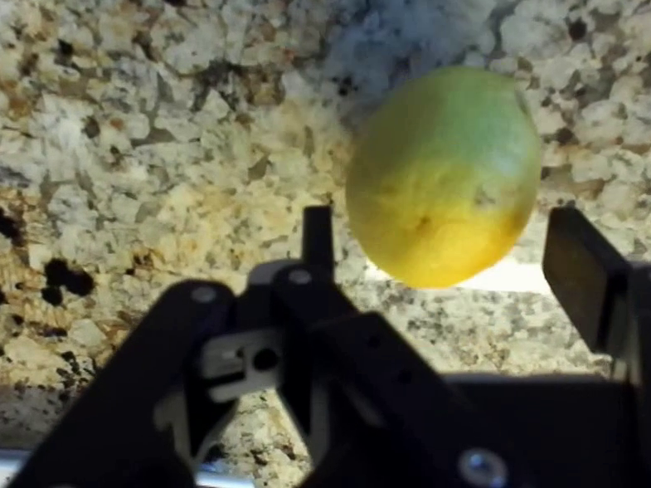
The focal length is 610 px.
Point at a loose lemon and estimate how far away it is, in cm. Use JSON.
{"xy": [444, 174], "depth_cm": 15.8}
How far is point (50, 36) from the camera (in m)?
0.218
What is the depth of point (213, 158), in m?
0.234
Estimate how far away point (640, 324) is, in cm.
10.2
